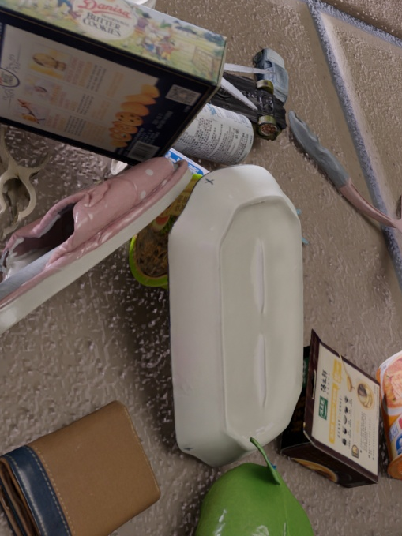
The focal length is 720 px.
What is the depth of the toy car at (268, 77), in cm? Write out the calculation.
Edge pixels: (264, 47), (282, 104)
Physical size ~ 7.7 cm
Apparent size = sqrt((282 - 264)**2 + (104 - 47)**2) = 60 px
Depth = focal length * physical size / apparent size = 720 * 7.7 / 60 = 92.4 cm
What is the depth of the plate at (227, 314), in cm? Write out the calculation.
Edge pixels: (235, 165), (235, 460)
Physical size ~ 25.2 cm
Apparent size = 460 - 165 = 295 px
Depth = focal length * physical size / apparent size = 720 * 25.2 / 295 = 61.5 cm
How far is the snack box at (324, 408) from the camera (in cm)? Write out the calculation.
Edge pixels: (314, 330), (314, 471)
Physical size ~ 14.1 cm
Apparent size = 471 - 330 = 141 px
Depth = focal length * physical size / apparent size = 720 * 14.1 / 141 = 72.0 cm
